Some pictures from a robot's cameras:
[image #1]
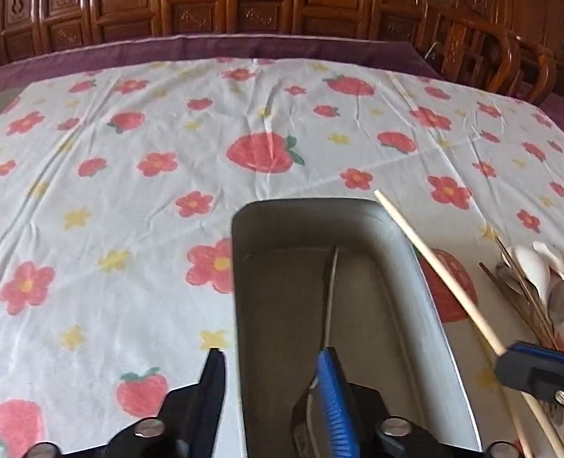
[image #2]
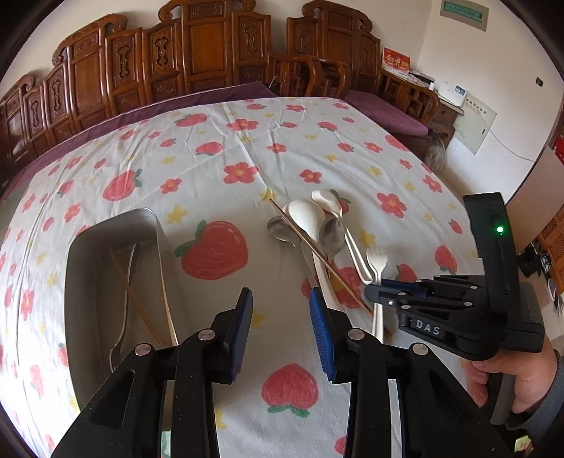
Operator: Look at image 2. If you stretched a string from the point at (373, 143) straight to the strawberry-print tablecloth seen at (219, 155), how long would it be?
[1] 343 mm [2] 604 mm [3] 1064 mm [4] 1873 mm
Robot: [1] 343 mm
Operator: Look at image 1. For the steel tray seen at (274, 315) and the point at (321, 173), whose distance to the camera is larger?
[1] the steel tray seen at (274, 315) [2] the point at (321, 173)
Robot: [2] the point at (321, 173)
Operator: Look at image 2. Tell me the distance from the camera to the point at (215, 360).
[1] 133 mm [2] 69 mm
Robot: [2] 69 mm
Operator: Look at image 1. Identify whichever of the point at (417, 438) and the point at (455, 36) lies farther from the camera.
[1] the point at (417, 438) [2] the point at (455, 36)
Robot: [2] the point at (455, 36)
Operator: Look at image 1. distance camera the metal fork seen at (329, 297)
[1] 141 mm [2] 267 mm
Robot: [2] 267 mm
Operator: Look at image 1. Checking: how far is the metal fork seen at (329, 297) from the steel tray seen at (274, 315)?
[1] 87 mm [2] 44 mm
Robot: [2] 44 mm
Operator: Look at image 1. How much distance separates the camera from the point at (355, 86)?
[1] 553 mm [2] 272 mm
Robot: [1] 553 mm
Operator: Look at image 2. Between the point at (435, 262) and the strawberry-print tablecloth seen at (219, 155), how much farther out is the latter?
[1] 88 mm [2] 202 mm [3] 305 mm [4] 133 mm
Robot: [1] 88 mm
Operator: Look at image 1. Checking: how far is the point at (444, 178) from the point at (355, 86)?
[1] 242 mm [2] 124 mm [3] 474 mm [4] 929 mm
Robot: [1] 242 mm
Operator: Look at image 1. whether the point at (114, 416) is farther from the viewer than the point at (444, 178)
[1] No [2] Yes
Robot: [1] No
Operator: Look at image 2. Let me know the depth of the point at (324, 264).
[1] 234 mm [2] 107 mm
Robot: [1] 234 mm
